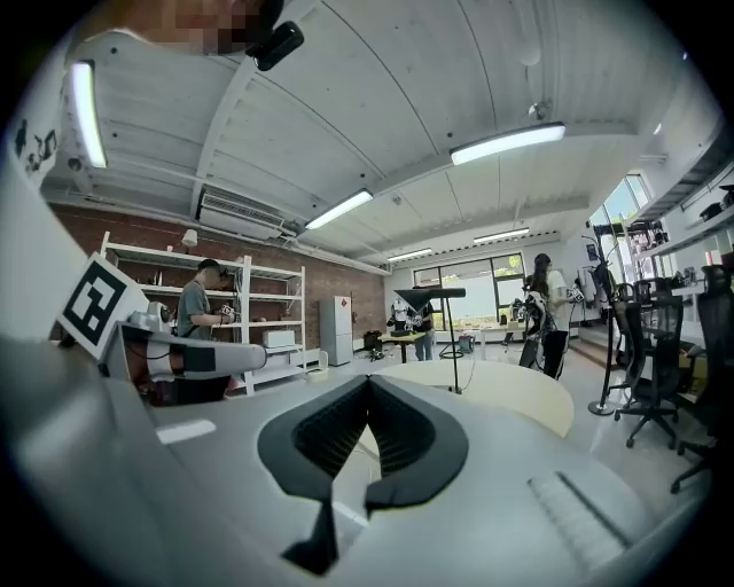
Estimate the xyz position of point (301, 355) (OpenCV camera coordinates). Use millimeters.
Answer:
(-1296, 1205, 3009)

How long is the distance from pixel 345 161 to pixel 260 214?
1.535 m

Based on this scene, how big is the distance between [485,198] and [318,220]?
253.6 centimetres

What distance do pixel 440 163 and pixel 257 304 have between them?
3184 millimetres

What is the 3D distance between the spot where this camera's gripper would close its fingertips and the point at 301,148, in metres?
2.067

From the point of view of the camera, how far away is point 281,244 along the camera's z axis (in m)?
2.878

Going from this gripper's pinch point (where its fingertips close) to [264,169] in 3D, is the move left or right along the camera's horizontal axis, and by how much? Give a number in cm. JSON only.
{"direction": "left", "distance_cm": 119.0}

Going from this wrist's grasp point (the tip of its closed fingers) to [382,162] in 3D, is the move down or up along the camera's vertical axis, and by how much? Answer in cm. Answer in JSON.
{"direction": "up", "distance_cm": 148.3}

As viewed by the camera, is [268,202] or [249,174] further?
[268,202]

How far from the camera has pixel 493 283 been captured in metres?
4.083

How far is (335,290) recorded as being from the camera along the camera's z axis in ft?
13.181

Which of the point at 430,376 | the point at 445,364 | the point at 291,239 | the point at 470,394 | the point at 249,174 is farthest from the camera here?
the point at 291,239

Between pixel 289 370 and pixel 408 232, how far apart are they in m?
3.372

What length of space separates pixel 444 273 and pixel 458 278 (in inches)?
16.78

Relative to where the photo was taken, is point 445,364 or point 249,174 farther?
point 249,174

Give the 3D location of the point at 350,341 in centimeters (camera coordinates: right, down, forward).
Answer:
(-40.6, 101.0, 344.9)

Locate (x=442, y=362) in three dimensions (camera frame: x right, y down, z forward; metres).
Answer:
(0.471, 0.466, 1.040)

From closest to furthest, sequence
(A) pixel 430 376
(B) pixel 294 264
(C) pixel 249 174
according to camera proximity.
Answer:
(A) pixel 430 376 < (C) pixel 249 174 < (B) pixel 294 264

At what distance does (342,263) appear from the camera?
13.622 feet

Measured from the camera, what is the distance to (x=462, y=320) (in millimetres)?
4500

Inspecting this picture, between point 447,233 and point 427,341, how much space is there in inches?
81.73

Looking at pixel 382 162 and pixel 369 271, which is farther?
pixel 369 271

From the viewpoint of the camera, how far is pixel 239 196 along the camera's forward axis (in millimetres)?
1847

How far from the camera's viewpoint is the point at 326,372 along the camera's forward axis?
6.297 ft

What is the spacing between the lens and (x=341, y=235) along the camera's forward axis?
11.142 feet

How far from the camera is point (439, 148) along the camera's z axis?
1.420 metres

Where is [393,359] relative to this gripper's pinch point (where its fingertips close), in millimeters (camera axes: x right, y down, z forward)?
(493, 1334, 3286)
